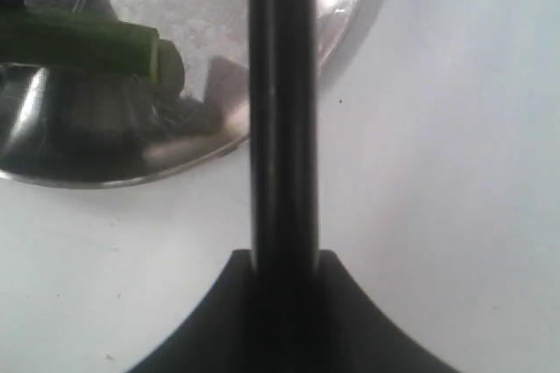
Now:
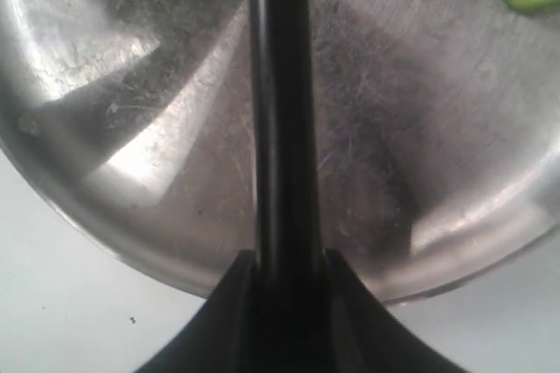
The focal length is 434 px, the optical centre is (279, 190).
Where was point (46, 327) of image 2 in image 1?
out of view
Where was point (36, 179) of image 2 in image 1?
out of view
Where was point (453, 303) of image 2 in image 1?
[231, 160]
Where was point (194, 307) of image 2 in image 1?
[12, 181]
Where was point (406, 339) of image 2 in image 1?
on the gripper
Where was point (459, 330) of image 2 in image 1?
[237, 183]
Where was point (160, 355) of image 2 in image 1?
on the gripper
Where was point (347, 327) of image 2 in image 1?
on the gripper
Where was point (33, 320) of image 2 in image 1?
out of view
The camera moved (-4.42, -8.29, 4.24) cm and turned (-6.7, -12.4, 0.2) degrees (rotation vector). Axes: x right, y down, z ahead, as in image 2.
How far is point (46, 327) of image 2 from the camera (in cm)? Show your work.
In image 1: out of view, so can't triangulate
Depth ≈ 21.7 cm
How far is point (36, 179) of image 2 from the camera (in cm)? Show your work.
In image 1: out of view, so can't triangulate
Depth ≈ 18.7 cm
